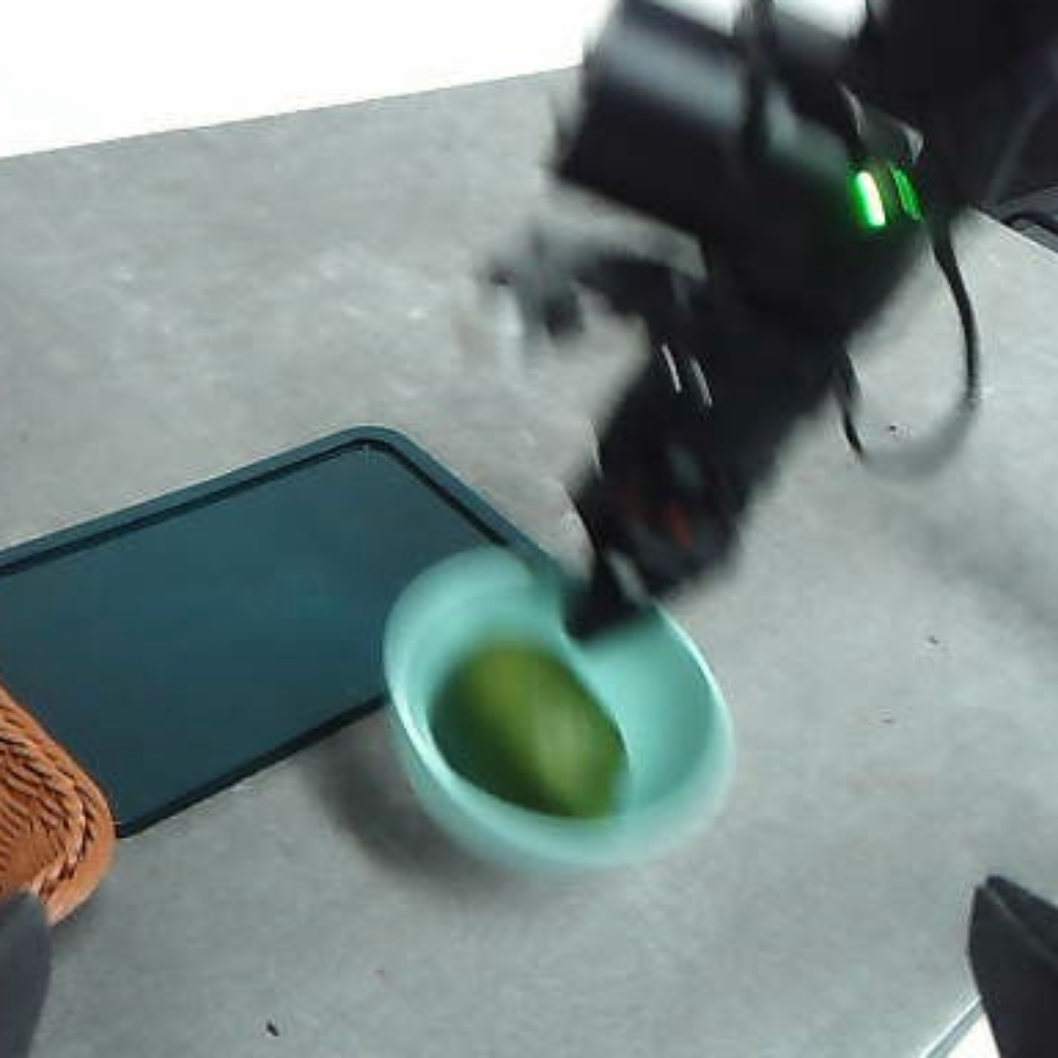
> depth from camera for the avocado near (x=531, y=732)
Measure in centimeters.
45.8 cm.
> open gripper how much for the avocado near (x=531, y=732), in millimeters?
76 mm.
